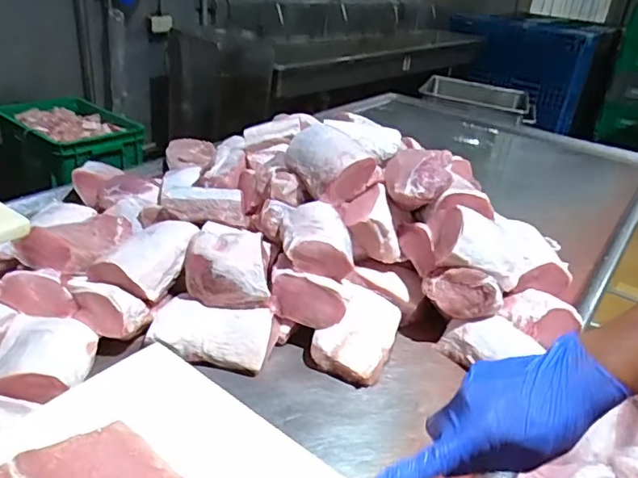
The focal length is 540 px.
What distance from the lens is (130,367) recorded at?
0.564 meters

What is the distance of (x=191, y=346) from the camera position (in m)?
0.813

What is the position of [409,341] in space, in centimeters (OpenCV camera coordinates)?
(15.5, 17.7, 91.9)

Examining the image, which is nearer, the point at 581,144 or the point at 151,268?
the point at 151,268

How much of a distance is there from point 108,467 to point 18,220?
22.10 inches

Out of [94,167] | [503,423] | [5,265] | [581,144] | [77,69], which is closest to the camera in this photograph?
[503,423]

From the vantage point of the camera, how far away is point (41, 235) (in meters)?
0.892

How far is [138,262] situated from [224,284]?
159mm

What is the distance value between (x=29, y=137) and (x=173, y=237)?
1284 millimetres

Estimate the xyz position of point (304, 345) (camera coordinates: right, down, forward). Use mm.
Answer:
(-23, 173, 871)

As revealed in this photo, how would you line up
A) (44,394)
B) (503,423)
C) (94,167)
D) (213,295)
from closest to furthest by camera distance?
(503,423), (44,394), (213,295), (94,167)

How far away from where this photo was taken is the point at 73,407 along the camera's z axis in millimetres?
519

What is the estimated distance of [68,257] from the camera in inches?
35.46

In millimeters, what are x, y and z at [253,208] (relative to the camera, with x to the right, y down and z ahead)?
(-128, -59, 1050)

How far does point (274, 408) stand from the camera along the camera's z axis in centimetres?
75.7

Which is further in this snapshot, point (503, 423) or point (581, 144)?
point (581, 144)

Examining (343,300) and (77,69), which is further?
(77,69)

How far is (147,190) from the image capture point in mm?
1148

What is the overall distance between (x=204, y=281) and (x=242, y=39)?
1876mm

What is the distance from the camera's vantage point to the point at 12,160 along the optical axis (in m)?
1.929

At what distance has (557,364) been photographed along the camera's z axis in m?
0.404

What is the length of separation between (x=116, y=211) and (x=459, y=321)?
69.1 cm

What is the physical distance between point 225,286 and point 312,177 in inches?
10.14
